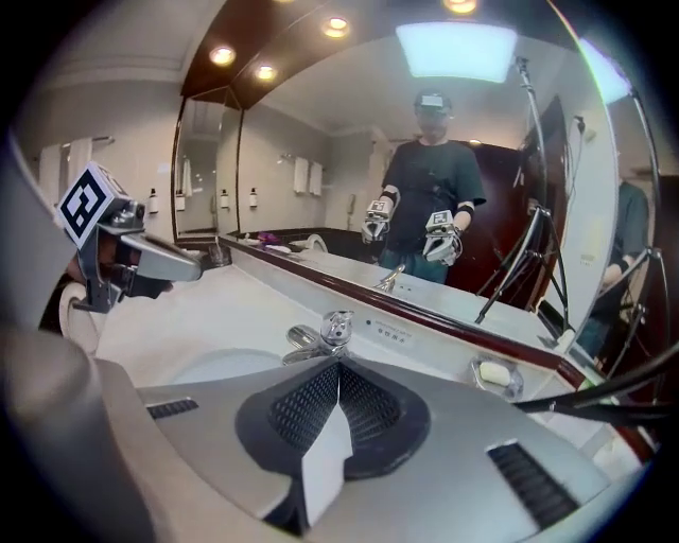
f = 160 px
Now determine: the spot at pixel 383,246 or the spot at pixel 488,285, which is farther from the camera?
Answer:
The spot at pixel 383,246 is further away.
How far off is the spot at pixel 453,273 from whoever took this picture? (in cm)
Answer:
Maybe 90.5 cm.
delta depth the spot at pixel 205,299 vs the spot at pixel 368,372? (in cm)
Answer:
Close to 35.6 cm.
